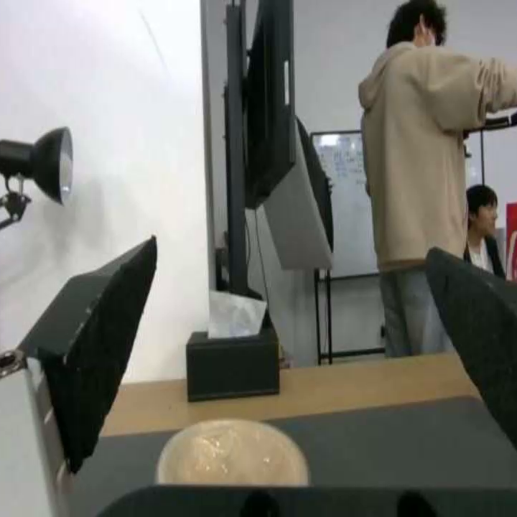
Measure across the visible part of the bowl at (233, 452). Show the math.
Physical span ≈ 15.8 cm
Endpoints: (161, 452), (302, 452)
Span in pixels = 302 - 161 = 141 px
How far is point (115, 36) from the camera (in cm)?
88.5
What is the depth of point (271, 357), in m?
0.75
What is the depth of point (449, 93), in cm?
126.0
